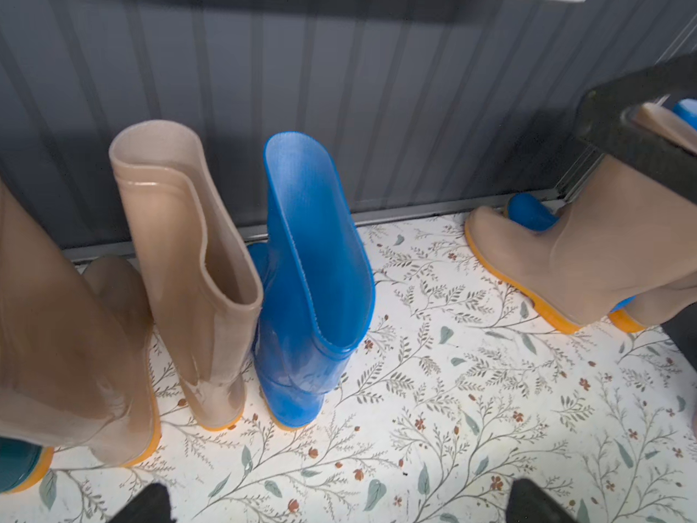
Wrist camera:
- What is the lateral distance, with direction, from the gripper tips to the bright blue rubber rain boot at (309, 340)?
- 0.015 m left
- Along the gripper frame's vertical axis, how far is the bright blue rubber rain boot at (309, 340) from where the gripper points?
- 0.033 m down
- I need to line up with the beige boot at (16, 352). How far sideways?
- 0.157 m left
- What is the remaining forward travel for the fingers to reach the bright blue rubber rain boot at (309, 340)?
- 0.115 m
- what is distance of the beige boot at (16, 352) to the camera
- 0.181 m
